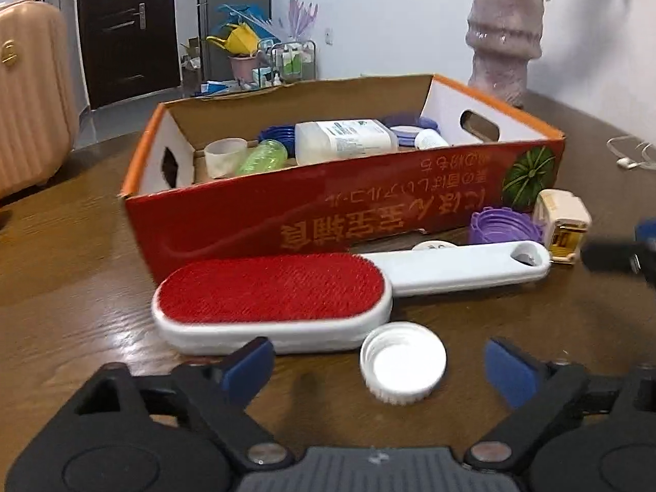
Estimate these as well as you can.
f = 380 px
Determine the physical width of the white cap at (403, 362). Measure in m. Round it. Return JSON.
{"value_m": 0.04}
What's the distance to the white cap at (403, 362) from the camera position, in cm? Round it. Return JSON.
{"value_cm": 17}
